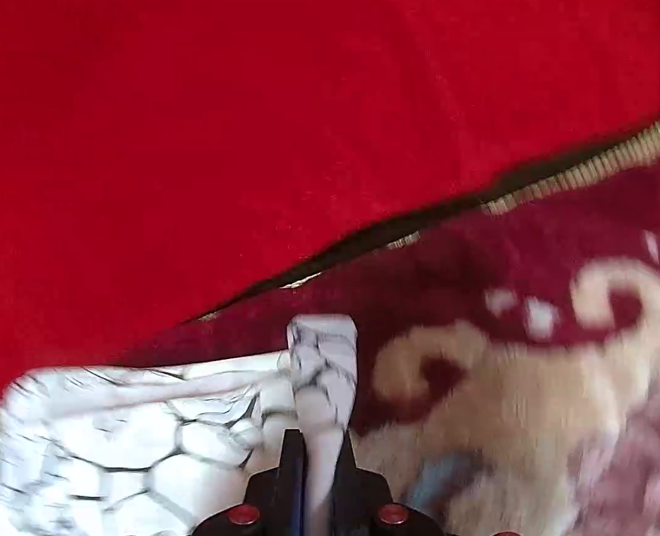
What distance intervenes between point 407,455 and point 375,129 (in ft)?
0.572

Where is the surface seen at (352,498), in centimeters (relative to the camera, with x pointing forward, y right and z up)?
(8.3, 0.7, -5.8)

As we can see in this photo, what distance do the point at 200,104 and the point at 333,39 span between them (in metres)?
0.088

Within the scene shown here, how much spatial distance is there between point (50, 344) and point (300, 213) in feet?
0.805

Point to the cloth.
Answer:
(324, 361)

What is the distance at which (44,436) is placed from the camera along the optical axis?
0.182 meters

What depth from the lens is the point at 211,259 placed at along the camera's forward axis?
24.0cm

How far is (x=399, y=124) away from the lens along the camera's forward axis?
20.9 centimetres

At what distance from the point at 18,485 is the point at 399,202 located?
0.324 meters

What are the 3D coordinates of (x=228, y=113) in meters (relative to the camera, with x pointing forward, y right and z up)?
(0.211, -0.059, 0.096)

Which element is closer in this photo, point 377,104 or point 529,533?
point 529,533

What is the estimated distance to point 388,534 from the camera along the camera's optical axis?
0.220ft

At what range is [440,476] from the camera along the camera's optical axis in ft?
0.441

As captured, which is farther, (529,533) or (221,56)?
(221,56)

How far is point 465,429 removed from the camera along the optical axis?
14.4cm

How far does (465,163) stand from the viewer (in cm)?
21.1

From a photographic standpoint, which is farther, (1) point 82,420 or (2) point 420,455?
(1) point 82,420

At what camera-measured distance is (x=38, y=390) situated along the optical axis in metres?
0.195
